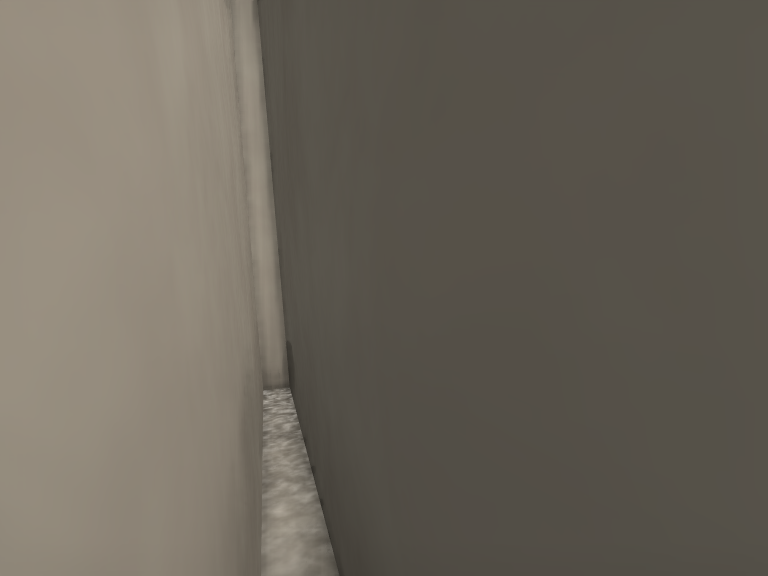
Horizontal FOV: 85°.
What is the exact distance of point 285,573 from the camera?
85.1 cm

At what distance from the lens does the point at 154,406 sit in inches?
7.68

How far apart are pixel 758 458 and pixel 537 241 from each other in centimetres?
8.7

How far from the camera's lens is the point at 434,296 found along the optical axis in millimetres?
250

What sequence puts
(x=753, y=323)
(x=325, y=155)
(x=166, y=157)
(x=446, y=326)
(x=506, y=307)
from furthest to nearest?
(x=325, y=155), (x=166, y=157), (x=446, y=326), (x=506, y=307), (x=753, y=323)

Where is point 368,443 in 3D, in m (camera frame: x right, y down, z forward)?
(-0.017, 0.172, 0.466)

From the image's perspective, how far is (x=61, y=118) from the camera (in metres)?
0.12

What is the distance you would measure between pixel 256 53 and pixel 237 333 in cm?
227.1

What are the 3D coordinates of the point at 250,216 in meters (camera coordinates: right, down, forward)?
(-0.772, -0.413, 2.431)

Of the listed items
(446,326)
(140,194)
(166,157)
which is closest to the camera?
(140,194)

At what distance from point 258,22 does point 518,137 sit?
2.85 metres

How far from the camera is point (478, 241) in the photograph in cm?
19.5

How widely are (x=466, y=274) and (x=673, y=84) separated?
12.0 cm

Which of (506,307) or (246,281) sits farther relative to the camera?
(246,281)

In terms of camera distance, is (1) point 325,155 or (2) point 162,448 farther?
(1) point 325,155

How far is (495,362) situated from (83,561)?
0.514 ft

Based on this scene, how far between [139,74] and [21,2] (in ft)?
0.41

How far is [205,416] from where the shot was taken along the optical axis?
336 mm

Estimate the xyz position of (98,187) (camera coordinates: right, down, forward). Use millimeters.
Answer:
(-101, -36, 149)

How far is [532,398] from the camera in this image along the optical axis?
0.538 ft

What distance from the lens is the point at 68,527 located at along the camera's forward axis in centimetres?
10.8

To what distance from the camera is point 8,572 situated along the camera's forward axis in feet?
0.27

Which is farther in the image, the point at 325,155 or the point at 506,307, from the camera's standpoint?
the point at 325,155
